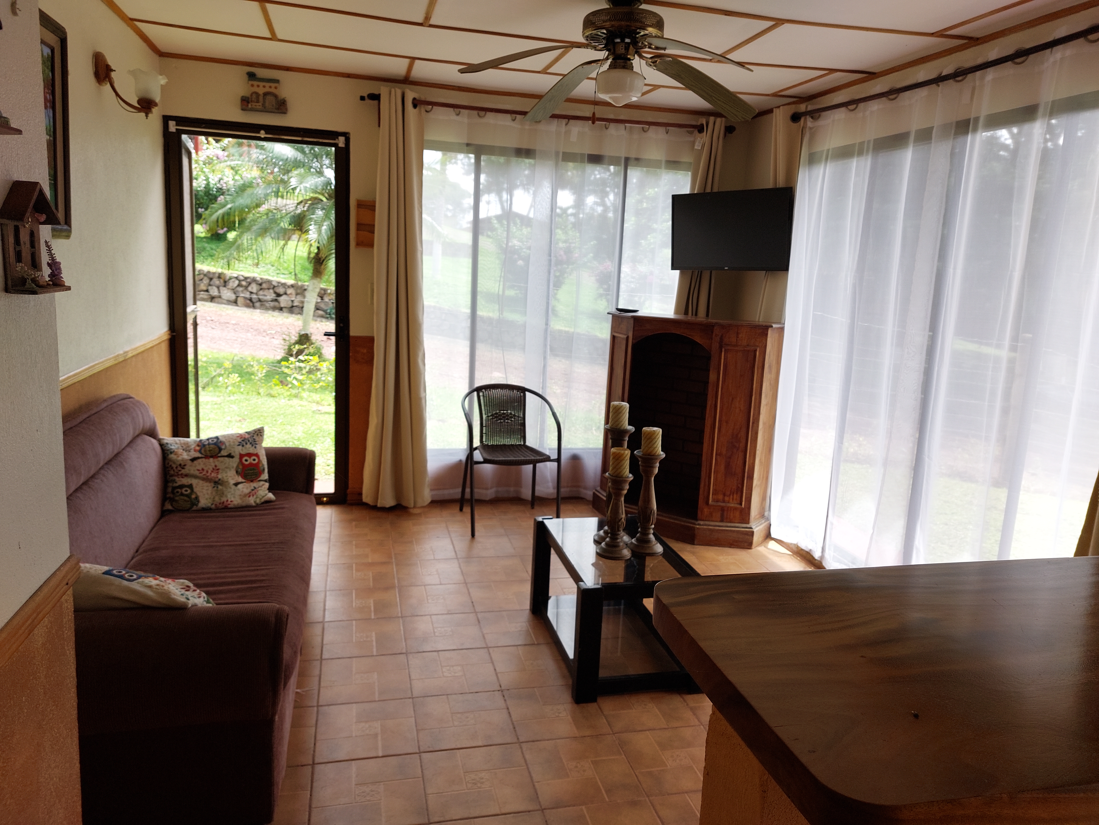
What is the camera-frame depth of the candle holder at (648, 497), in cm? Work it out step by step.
Opposite edges: (647, 454), (645, 555)
Physical size across the view ≈ 37.8 cm
Size in the image = sqrt((647 - 645)^2 + (555 - 454)^2) = 101 px
Focal length ≈ 760 px
Depth = focal length * physical size / size in the image = 760 * 37.8 / 101 = 284.4 cm
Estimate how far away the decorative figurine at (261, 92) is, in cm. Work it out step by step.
Opposite edges: (241, 100), (286, 100)
Physical size across the view ≈ 23.6 cm
Size in the image = 286 - 241 = 45 px
Depth = focal length * physical size / size in the image = 760 * 23.6 / 45 = 398.6 cm
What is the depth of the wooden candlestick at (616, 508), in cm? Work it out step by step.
Opposite edges: (615, 447), (614, 559)
Physical size across the view ≈ 40.7 cm
Size in the image = sqrt((615 - 614)^2 + (559 - 447)^2) = 112 px
Depth = focal length * physical size / size in the image = 760 * 40.7 / 112 = 276.2 cm
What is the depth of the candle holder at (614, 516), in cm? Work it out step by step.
Opposite edges: (614, 476), (614, 559)
Physical size across the view ≈ 30.4 cm
Size in the image = 559 - 476 = 83 px
Depth = focal length * physical size / size in the image = 760 * 30.4 / 83 = 278.4 cm
